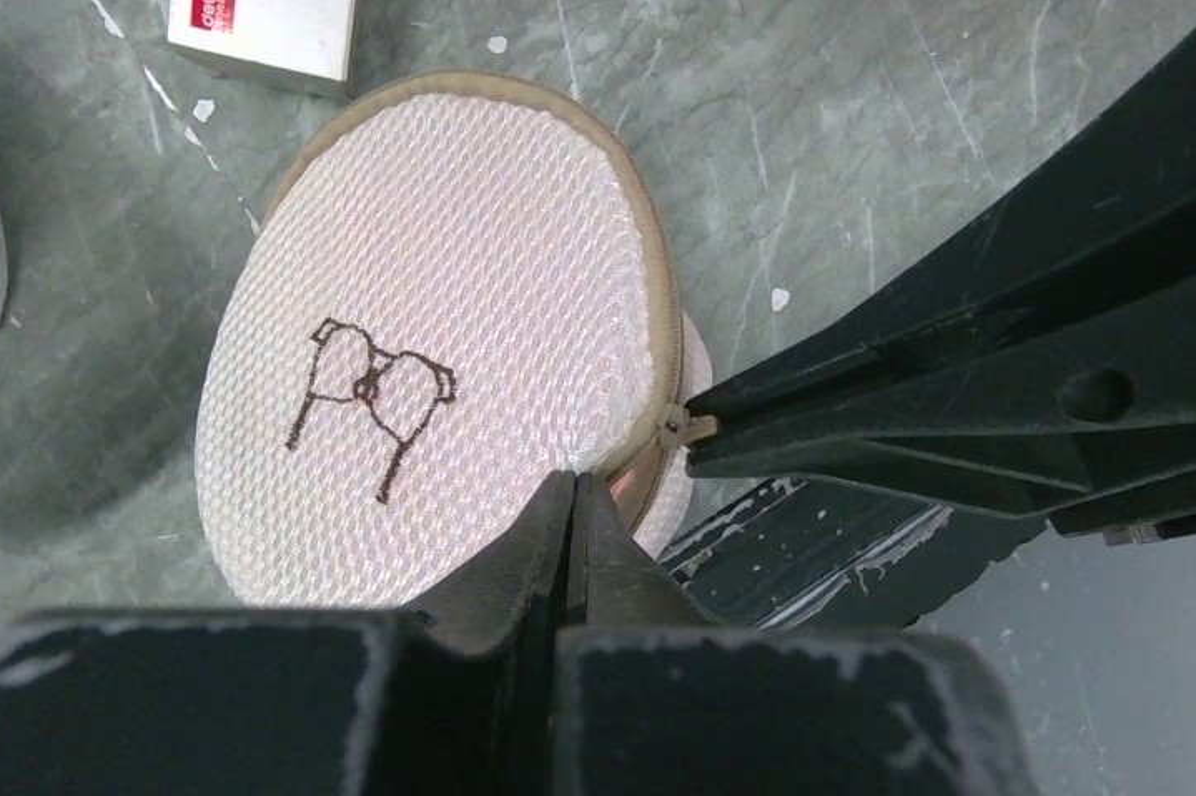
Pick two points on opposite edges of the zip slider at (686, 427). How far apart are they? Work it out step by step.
Physical span ≈ 1.2 cm
Endpoints: (661, 427), (717, 427)
Span in pixels = 717 - 661 = 56 px
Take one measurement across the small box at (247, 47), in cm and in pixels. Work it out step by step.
Physical span ≈ 5.5 cm
Endpoints: (175, 47), (351, 47)
Span in pixels = 351 - 175 = 176 px
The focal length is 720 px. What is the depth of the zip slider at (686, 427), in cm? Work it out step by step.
Distance = focal length · physical span / span in pixels = 720 · 1.2 / 56 = 15.4 cm
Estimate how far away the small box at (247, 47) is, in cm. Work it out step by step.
Distance = focal length · physical span / span in pixels = 720 · 5.5 / 176 = 22.5 cm
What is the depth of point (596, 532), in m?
0.106
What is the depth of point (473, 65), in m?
0.280
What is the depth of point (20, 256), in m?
0.260
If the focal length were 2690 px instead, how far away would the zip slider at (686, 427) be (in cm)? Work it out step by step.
Distance = focal length · physical span / span in pixels = 2690 · 1.2 / 56 = 57.6 cm
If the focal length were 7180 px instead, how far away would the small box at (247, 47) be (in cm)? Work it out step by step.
Distance = focal length · physical span / span in pixels = 7180 · 5.5 / 176 = 224.4 cm
